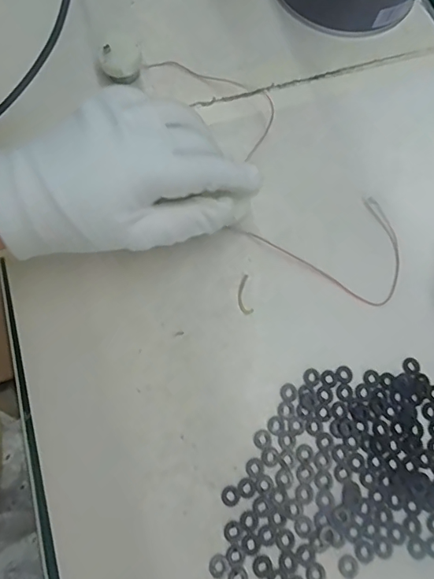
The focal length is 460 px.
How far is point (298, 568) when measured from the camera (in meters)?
0.272

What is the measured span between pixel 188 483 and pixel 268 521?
4.9cm

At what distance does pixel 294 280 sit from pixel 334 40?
214 millimetres

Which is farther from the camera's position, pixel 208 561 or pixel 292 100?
pixel 292 100

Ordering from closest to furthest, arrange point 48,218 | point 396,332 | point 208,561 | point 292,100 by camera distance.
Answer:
1. point 48,218
2. point 208,561
3. point 396,332
4. point 292,100

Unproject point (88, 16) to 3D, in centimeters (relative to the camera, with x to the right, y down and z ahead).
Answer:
(-10.4, -22.3, 34.1)

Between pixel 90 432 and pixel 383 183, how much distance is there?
0.260 meters

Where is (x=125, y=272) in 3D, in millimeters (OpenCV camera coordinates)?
(-60, -12, 298)

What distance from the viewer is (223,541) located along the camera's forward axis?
0.894ft

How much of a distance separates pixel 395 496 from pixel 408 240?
0.160 metres

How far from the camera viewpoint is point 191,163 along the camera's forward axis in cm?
25.6

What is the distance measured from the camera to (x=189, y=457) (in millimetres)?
280

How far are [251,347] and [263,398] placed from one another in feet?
0.102

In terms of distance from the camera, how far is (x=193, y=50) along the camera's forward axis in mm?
347

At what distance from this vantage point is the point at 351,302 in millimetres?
308

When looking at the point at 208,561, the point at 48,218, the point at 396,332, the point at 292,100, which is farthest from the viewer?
the point at 292,100

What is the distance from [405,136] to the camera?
338 millimetres

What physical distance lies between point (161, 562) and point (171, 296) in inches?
5.69

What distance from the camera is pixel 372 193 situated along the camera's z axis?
0.332m

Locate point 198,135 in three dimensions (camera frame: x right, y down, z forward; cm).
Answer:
(-1.1, -9.8, 27.6)

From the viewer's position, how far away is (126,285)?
297 mm

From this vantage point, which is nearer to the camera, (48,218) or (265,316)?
(48,218)
